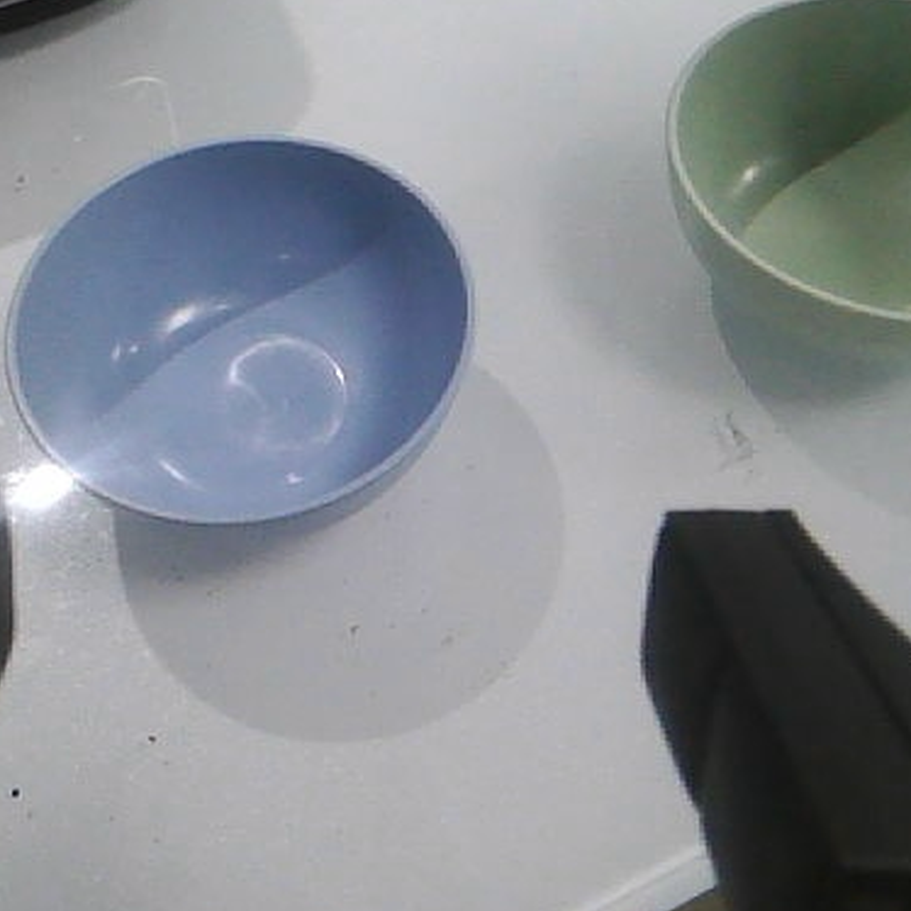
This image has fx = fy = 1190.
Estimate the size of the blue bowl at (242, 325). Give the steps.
Physical span ~ 13.2 cm
Edge pixels: (10, 331), (468, 331)
Span in the image = 468 - 10 = 458 px
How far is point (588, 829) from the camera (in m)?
0.309
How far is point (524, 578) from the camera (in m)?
0.348
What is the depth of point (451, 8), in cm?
48.9
